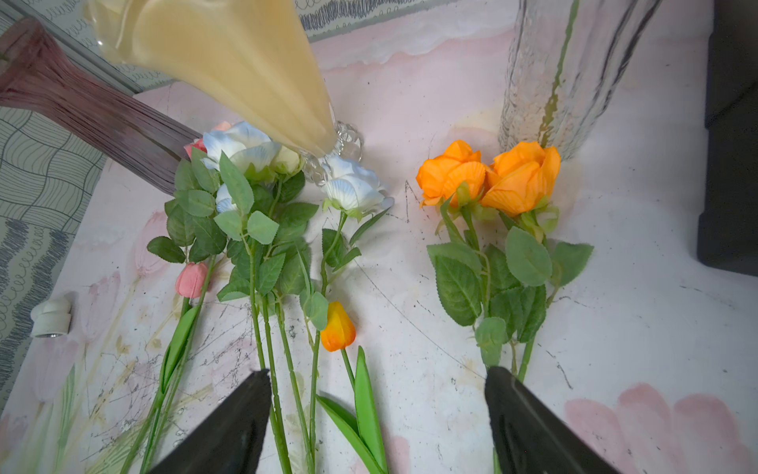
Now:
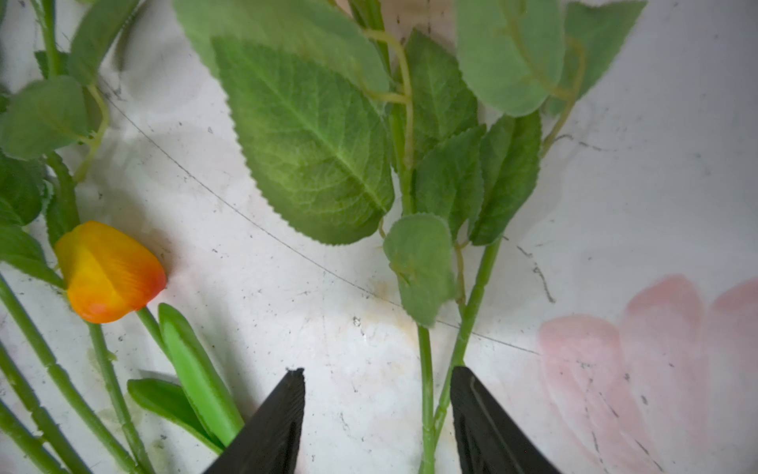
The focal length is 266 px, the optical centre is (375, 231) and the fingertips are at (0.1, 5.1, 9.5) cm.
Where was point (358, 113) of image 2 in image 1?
[470, 277]
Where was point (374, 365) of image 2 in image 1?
[461, 413]
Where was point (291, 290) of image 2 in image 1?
[417, 355]
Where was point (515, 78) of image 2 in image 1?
[531, 272]
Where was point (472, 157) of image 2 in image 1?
[517, 299]
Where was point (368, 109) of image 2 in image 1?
[474, 276]
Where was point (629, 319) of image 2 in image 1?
[622, 409]
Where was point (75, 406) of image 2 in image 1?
[296, 397]
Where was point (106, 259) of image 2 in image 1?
[342, 319]
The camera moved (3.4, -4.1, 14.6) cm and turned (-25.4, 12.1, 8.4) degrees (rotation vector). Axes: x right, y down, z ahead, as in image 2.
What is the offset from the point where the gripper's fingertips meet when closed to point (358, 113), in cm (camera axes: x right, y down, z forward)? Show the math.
In image 1: (470, 277)
Lens distortion: small
Without the rotation = (470, 277) rotated by (25.4, -12.1, -8.4) degrees = (408, 147)
Shift in x = 408 - 358 = 50 px
Pixels from centre = 408 - 375 = 33 px
Depth = (focal length * move right - pixels from centre * move ahead) / shift = (266 * 3.4 - 33 * 14.6) / 50 = (904.4 - 481.8) / 50 = 422.6 / 50 = 8.5 cm
Right of the camera ~ -0.5 cm
Down from the camera ~ -3.5 cm
From the fingertips = (right, down, depth) - fingertips = (-0.5, -3.5, 8.5) - (0.1, 5.1, 9.5) = (-0.6, -8.6, -1.0) cm
Between the fingers? no
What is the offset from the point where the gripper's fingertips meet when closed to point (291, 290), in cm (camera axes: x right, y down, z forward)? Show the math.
In image 1: (417, 355)
Lens distortion: small
Without the rotation = (417, 355) rotated by (25.4, -12.1, -8.4) degrees = (366, 226)
Shift in x = 366 - 291 = 75 px
Pixels from centre = 366 - 375 = -9 px
Depth = (focal length * move right - pixels from centre * move ahead) / shift = (266 * 3.4 - (-9) * 14.6) / 75 = (904.4 - (-131.4)) / 75 = 1035.8 / 75 = 13.8 cm
Right of the camera ~ -4.4 cm
Down from the camera ~ 2.9 cm
From the fingertips = (right, down, depth) - fingertips = (-4.4, 2.9, 13.8) - (0.1, 5.1, 9.5) = (-4.5, -2.2, 4.3) cm
Between the fingers? no
